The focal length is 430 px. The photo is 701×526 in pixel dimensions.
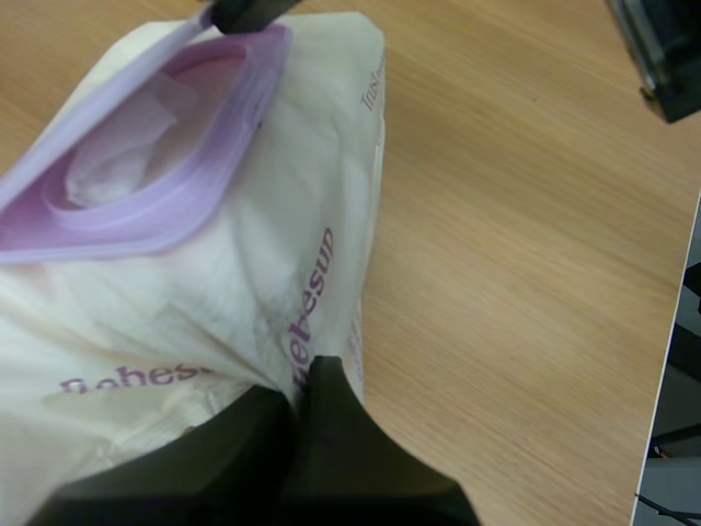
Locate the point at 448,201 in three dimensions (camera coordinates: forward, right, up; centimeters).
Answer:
(24.2, 5.1, 3.5)

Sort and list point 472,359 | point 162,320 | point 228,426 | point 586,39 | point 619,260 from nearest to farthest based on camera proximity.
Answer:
point 228,426, point 162,320, point 472,359, point 619,260, point 586,39

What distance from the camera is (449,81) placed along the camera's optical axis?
28.5 cm

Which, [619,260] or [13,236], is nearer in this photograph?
[13,236]

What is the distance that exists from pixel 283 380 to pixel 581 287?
7.38 inches

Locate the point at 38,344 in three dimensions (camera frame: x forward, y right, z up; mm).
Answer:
(122, -92, -24)

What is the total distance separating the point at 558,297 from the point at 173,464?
21.0 centimetres

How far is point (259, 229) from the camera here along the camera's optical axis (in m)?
0.113

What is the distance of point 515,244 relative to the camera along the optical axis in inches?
9.26

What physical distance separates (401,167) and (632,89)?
0.200m

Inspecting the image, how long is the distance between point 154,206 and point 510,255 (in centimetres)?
18.3

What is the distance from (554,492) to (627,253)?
0.140 meters

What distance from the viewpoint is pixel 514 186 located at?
25.3 cm

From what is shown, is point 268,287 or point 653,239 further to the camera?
point 653,239

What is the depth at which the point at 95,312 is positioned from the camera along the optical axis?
112mm

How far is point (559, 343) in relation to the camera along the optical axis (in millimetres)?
213

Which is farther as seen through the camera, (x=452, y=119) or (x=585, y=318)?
(x=452, y=119)

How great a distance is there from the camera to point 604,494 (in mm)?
185

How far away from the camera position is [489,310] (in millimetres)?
216

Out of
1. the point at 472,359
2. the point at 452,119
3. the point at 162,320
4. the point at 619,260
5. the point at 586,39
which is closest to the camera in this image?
the point at 162,320

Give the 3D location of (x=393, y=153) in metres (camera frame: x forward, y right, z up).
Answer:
(0.251, 0.021, 0.064)

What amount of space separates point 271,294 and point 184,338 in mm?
24

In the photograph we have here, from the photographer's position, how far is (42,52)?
28.8 centimetres
